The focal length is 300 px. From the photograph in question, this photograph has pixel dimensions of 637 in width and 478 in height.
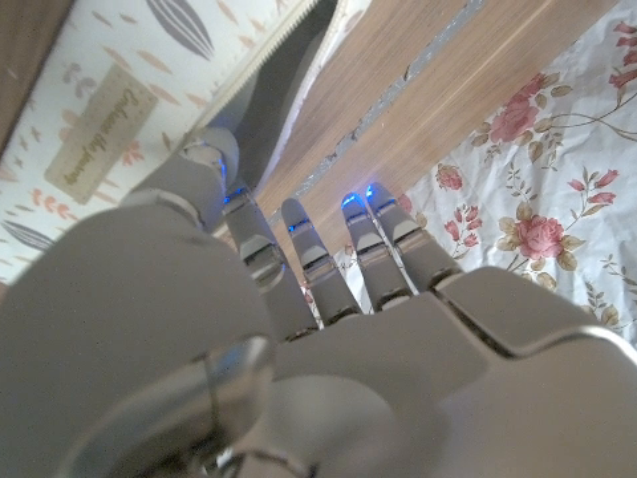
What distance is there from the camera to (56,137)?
0.390 feet

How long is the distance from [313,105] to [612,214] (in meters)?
0.38

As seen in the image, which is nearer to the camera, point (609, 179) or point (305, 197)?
point (305, 197)

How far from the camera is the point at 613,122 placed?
329 mm

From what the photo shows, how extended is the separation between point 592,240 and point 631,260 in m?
0.04

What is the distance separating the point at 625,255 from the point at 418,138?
0.896 ft

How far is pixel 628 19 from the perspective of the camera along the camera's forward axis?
0.34 m

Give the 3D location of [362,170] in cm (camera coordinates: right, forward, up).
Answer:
(5.0, 32.3, 6.8)

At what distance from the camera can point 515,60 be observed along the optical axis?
0.32 meters

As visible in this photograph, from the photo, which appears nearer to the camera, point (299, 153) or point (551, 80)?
point (299, 153)

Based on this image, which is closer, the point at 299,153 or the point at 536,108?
the point at 299,153

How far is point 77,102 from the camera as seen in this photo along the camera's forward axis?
11.4cm

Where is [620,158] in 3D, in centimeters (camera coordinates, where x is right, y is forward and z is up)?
(35.3, 32.3, 8.6)

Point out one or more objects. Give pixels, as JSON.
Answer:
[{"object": "pen bag", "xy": [108, 126]}]

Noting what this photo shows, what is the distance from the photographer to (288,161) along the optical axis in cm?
23.2

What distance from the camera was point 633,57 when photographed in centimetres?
33.0

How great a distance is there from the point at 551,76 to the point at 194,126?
1.530 ft

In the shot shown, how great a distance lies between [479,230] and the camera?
41.5 centimetres
